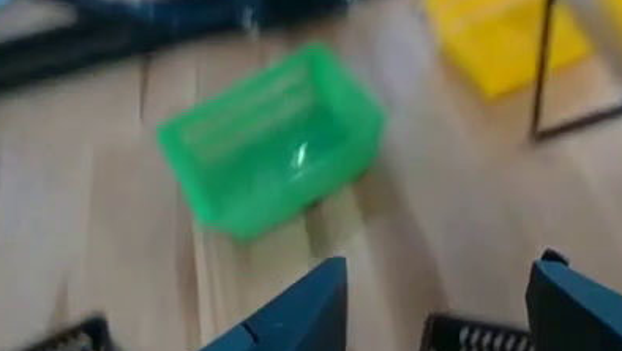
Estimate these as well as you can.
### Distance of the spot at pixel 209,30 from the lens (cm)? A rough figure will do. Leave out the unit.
57

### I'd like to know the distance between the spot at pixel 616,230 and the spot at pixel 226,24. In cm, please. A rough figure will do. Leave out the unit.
43

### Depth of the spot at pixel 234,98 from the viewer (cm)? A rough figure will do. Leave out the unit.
44

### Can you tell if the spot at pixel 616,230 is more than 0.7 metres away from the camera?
No.

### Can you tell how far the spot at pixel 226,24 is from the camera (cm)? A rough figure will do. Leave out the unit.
57

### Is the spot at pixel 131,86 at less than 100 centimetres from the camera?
Yes.

